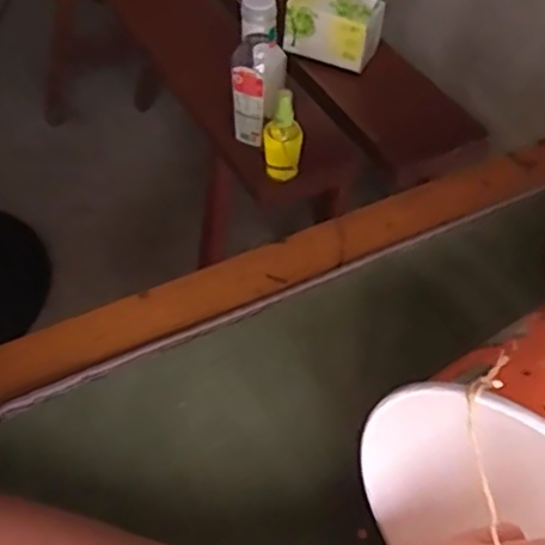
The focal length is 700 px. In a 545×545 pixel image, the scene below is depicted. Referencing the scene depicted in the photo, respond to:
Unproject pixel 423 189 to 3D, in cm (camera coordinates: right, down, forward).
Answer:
(12.5, -6.9, 56.1)

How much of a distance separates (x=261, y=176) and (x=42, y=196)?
759mm

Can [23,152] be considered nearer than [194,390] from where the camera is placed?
No

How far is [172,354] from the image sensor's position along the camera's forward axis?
45.5cm

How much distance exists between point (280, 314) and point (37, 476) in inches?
6.69

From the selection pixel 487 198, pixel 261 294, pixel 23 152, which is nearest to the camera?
pixel 261 294

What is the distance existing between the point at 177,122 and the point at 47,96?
297 mm

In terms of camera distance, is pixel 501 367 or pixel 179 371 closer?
pixel 501 367

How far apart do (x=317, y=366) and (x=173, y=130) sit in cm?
130.6

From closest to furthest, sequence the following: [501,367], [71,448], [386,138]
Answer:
[501,367] → [71,448] → [386,138]

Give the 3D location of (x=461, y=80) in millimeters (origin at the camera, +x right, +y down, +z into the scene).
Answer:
(304, -308, 1073)

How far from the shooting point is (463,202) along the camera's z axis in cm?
55.0

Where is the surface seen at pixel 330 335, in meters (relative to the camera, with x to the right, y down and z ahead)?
(0.039, 0.040, 0.464)

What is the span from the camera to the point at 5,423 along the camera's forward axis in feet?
1.377

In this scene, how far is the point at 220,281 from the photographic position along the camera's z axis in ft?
1.629

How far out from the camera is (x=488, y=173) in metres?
0.569

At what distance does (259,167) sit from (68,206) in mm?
739

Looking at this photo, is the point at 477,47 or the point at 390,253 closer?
the point at 390,253

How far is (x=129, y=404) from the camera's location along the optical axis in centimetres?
43.6

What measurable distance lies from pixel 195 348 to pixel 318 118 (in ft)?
1.840

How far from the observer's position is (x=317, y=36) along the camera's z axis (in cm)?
99.6

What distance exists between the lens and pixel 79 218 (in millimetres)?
1509

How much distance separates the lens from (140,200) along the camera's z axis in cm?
153.6
